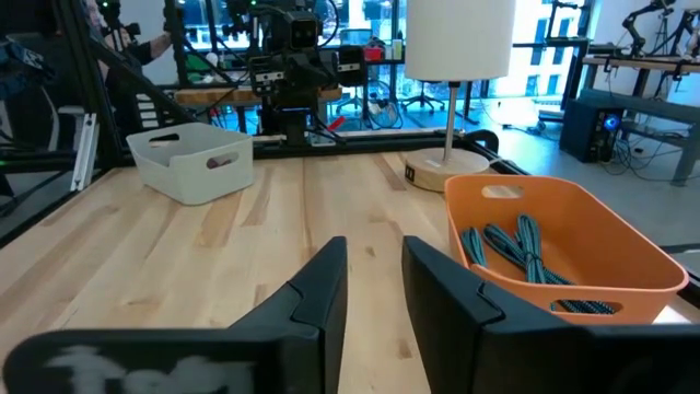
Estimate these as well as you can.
Input: What's the fingertip-to-target distance if the target is the orange bin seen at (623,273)? Round it.
Output: 0.30 meters.
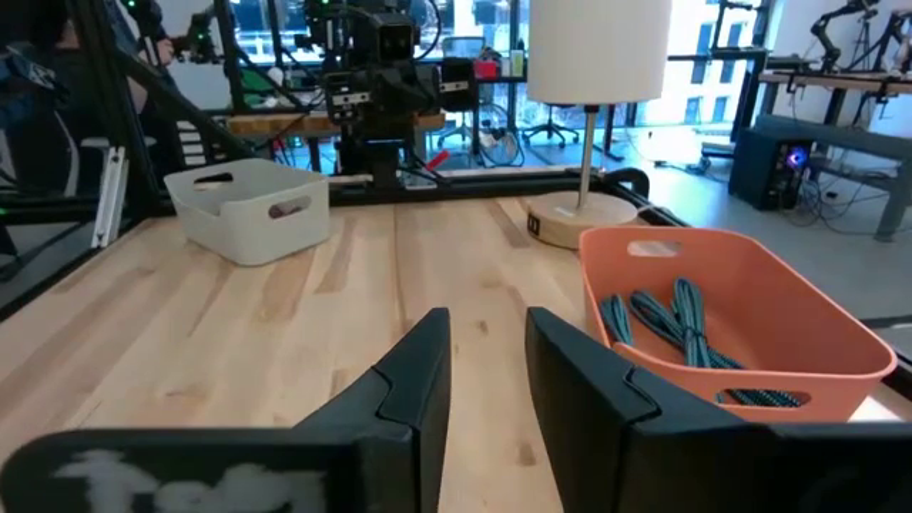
Input: What's the fingertip-to-target distance if the target is the orange bin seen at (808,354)? Round it.
Output: 0.30 meters.
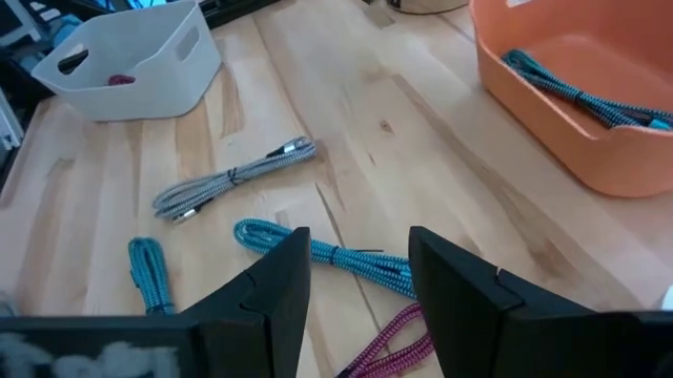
Input: What's the fingertip-to-target distance if the target is the orange bin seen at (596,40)? Round it.
Output: 0.35 meters.
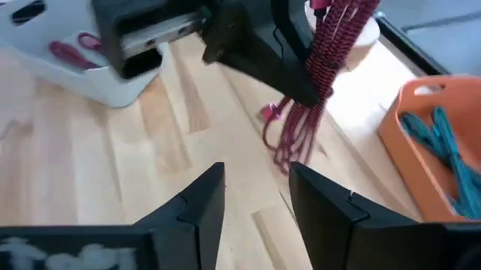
Input: What's the fingertip-to-target distance if the target is the orange bin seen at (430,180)? Round it.
Output: 0.26 meters.
